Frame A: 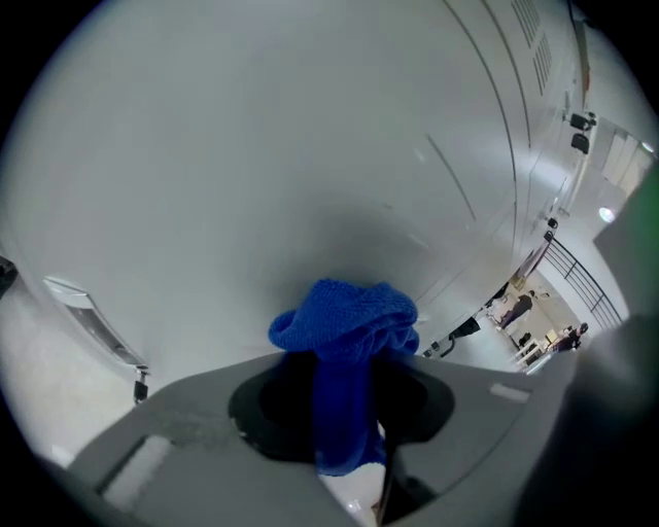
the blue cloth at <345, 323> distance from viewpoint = 2.7 in
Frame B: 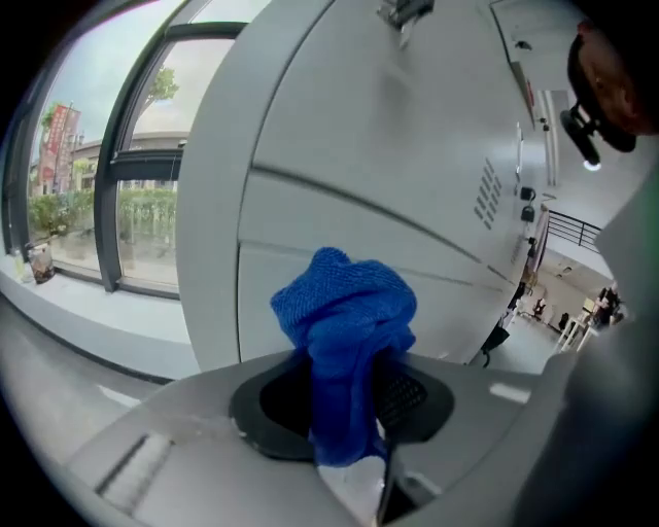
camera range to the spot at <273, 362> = 2.8 in
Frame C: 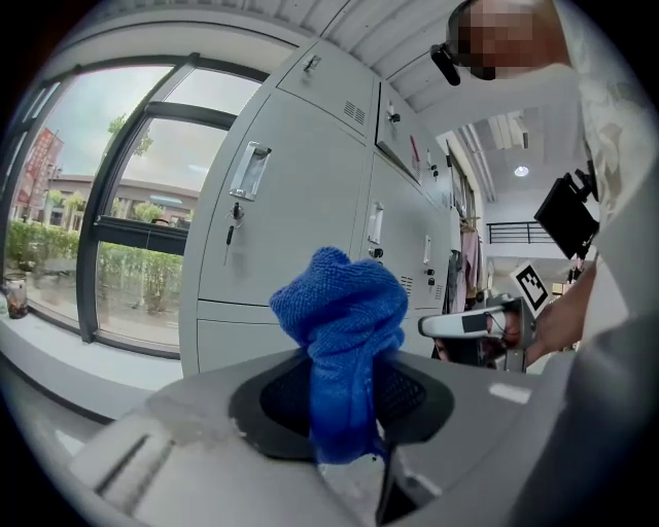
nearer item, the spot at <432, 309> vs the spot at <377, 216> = the spot at <377, 216>
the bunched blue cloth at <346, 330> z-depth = 3.0 in
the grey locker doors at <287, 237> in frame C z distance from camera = 9.9 in
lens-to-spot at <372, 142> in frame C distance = 13.7 in
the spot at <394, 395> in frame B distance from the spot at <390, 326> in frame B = 1.5 in
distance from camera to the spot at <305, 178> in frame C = 10.2 in
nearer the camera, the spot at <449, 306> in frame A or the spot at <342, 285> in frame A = the spot at <342, 285> in frame A
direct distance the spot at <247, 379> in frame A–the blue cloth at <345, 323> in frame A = 1.9 in
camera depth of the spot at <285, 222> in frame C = 9.7 in
